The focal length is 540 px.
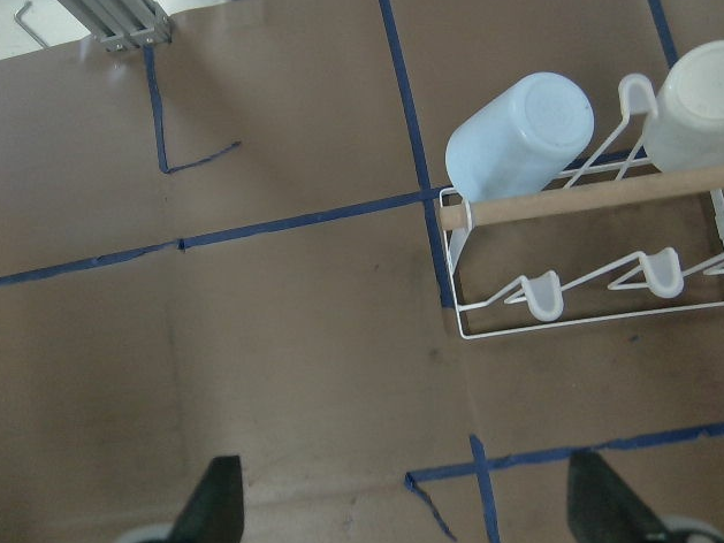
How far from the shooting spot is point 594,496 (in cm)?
12.8

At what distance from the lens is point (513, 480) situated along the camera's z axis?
1.440 feet

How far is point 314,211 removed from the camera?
0.493 meters

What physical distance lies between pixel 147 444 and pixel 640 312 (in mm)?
442

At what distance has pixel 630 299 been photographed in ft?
1.466

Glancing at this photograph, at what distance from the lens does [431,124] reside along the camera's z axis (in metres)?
0.491

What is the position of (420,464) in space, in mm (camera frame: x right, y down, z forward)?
(49, 162, 450)

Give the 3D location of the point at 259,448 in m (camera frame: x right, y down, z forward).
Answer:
(-0.090, 0.155, 0.468)

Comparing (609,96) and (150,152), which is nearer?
(609,96)

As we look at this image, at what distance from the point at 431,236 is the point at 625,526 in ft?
1.223

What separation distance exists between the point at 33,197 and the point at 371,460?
1.361 feet

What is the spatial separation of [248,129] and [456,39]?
0.213 meters

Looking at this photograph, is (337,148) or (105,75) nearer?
(337,148)

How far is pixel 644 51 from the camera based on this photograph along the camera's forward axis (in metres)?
0.477

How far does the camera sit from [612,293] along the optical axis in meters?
0.450

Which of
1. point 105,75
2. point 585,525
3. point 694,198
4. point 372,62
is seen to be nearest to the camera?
point 585,525

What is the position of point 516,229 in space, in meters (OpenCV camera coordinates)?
(0.135, -0.037, 0.467)

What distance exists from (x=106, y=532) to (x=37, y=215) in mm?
306

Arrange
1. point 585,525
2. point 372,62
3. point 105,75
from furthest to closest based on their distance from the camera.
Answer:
point 105,75, point 372,62, point 585,525

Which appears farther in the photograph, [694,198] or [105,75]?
[105,75]

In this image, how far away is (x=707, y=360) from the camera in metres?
0.434

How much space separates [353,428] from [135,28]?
0.425m

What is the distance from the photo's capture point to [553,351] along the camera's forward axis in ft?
1.476
